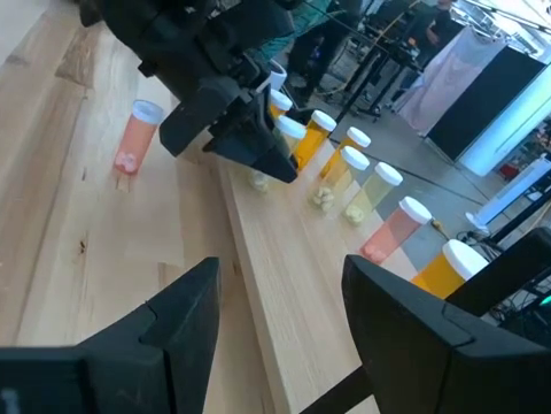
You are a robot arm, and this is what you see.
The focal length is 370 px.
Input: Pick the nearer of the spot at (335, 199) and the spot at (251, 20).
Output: spot at (251, 20)
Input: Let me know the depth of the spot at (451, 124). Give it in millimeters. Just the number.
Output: 4199
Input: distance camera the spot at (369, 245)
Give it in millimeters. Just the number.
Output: 339
